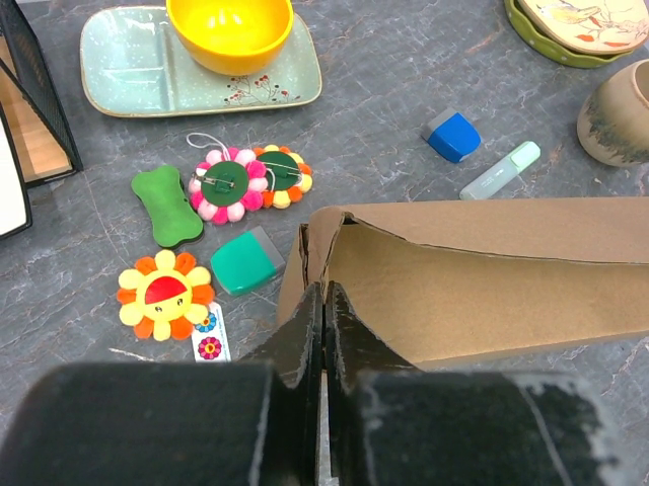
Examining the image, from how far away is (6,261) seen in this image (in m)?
0.31

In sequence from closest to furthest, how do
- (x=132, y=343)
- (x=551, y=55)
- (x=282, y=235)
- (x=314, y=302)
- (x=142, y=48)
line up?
(x=314, y=302) → (x=132, y=343) → (x=282, y=235) → (x=142, y=48) → (x=551, y=55)

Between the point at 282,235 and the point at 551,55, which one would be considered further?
the point at 551,55

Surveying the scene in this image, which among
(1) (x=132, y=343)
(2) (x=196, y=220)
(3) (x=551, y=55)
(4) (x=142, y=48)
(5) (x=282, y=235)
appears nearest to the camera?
(1) (x=132, y=343)

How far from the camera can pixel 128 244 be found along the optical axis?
32.8 cm

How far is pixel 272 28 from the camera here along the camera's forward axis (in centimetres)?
38.4

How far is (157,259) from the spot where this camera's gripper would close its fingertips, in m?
0.20

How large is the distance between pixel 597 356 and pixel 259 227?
1.097ft

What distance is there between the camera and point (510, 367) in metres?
0.35

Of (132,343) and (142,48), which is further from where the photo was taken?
(142,48)

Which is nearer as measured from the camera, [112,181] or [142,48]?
[112,181]

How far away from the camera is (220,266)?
0.32 meters

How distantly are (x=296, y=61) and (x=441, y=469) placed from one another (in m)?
0.44

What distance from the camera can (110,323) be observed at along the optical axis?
0.995 feet

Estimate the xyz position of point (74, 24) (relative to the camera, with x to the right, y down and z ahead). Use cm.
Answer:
(-26.0, -22.3, 40.0)

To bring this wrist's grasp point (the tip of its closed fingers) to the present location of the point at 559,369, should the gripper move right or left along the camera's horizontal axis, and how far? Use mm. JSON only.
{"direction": "right", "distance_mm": 209}

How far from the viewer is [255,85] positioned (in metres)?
0.40

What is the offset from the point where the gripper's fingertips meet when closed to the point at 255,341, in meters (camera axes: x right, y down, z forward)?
(-0.059, 0.060, 0.169)

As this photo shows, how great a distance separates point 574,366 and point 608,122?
253 millimetres

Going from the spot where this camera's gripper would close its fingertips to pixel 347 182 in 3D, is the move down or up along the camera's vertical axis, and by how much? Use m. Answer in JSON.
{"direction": "up", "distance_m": 0.079}

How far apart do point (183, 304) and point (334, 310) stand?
0.724 feet

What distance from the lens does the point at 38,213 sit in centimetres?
32.4

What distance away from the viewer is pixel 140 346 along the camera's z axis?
0.30 m

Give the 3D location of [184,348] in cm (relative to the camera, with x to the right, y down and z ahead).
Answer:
(-11.3, 8.1, 30.6)

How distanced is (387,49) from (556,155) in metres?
0.23

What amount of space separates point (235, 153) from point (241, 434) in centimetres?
34.5

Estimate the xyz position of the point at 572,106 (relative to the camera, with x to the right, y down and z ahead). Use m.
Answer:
(0.302, -0.171, 0.491)
